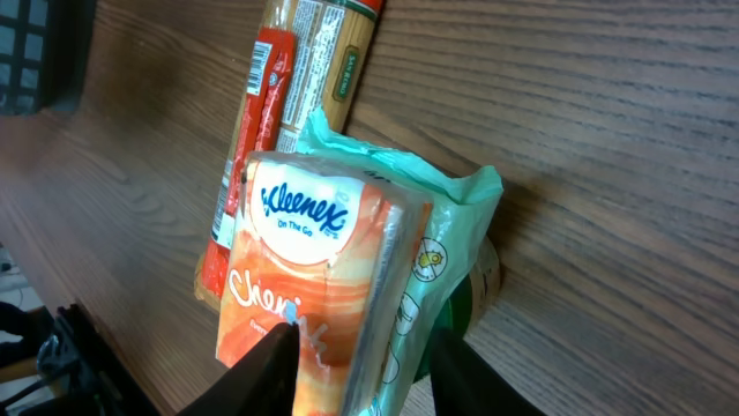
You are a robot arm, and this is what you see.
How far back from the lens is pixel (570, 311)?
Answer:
around 18.6 cm
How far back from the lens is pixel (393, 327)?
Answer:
around 11.2 cm
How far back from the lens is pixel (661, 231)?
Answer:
around 16.6 cm
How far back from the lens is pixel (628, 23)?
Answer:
around 17.0 cm
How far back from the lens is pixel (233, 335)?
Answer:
around 12.1 cm
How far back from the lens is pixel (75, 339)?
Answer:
around 43.1 cm
